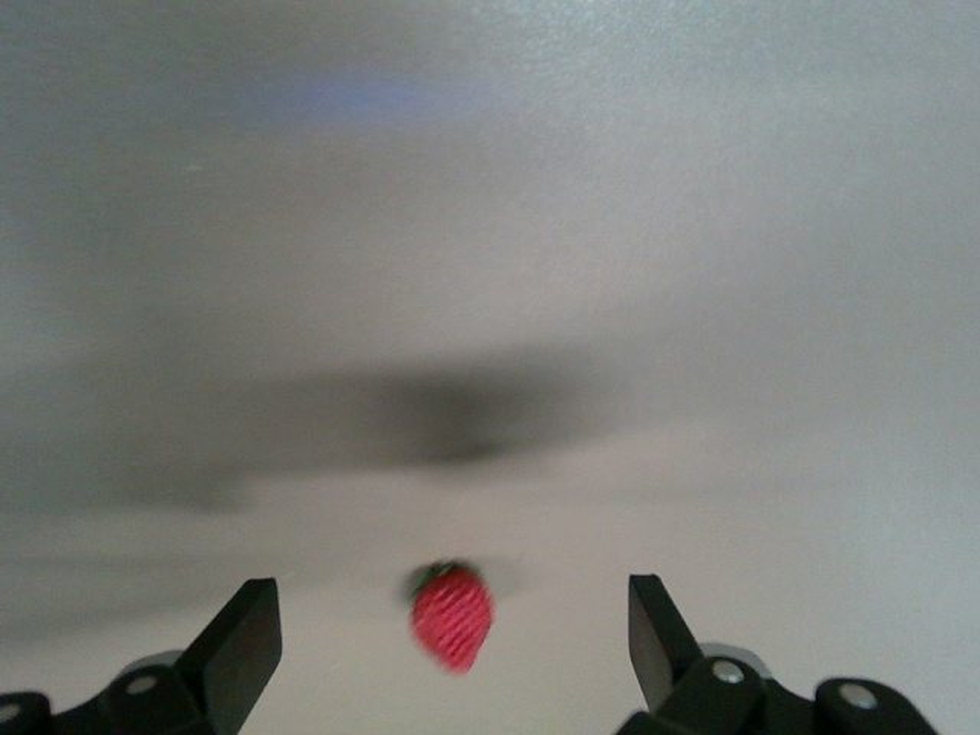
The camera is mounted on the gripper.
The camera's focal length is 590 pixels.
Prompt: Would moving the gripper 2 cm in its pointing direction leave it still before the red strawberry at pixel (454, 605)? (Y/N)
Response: Y

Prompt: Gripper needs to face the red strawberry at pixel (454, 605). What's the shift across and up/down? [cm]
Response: 0.3 left, 3.3 down

